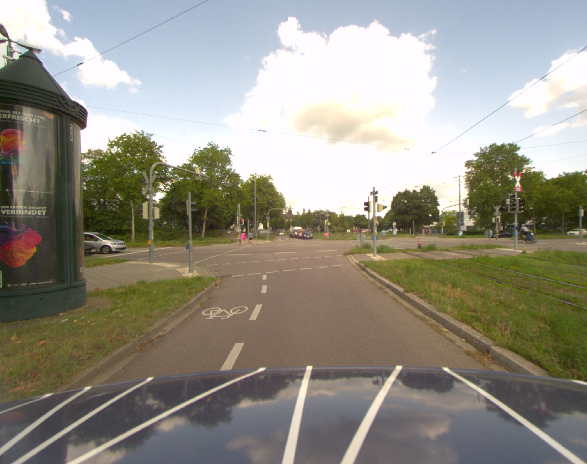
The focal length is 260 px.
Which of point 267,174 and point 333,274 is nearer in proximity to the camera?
point 333,274

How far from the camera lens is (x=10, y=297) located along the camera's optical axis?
202 inches

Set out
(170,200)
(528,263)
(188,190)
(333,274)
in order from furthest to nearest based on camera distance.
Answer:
(170,200) > (188,190) > (528,263) > (333,274)

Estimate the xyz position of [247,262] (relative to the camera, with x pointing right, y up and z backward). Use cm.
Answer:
(-241, -166, -1442)

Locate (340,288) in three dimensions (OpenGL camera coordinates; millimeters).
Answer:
(1369, -1601, -7468)

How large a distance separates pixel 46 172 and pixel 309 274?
761 centimetres

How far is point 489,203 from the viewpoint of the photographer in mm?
47057

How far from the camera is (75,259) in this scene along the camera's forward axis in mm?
6000

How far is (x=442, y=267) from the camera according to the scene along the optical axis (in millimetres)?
9614

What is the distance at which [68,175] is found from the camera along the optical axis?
5.88 m

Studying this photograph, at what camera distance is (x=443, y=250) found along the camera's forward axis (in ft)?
59.8

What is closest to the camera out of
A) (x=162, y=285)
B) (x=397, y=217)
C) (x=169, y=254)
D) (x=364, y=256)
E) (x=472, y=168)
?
(x=162, y=285)

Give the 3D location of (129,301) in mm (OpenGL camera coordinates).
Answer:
(-3949, -1688, -6689)

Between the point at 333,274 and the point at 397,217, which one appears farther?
the point at 397,217

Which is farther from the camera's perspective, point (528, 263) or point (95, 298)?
point (528, 263)

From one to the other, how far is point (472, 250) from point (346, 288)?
15.0m

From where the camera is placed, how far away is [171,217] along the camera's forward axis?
161 feet

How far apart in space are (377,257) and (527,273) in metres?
6.74

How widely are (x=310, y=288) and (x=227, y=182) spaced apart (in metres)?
36.4

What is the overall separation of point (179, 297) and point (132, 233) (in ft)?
137

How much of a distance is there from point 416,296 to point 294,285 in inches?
144

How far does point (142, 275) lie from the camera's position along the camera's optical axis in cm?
1141

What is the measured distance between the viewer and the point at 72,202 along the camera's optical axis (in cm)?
591
